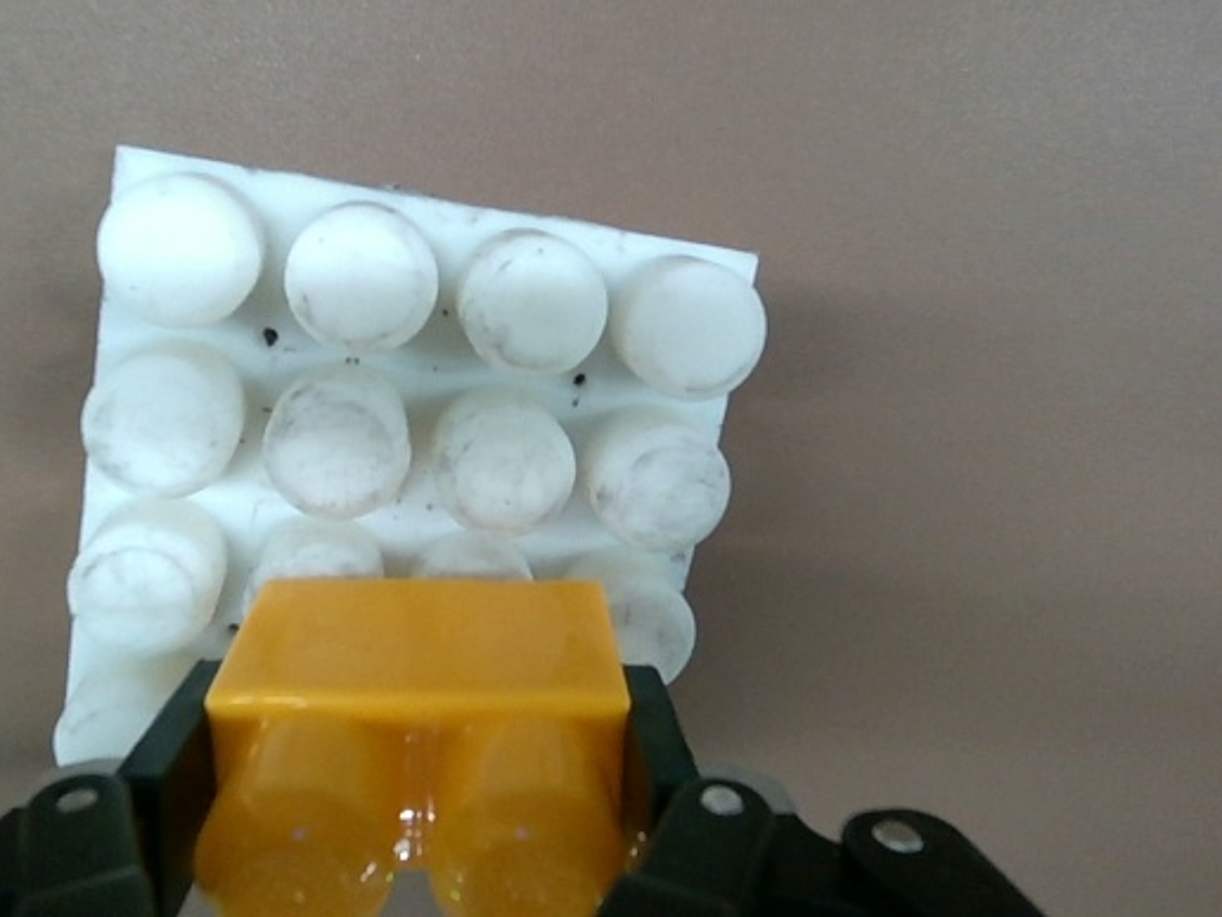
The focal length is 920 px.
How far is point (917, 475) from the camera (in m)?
0.206
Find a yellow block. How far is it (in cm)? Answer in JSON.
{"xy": [410, 726], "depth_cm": 12.1}
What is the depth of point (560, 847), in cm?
10.9
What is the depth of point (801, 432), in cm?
20.0
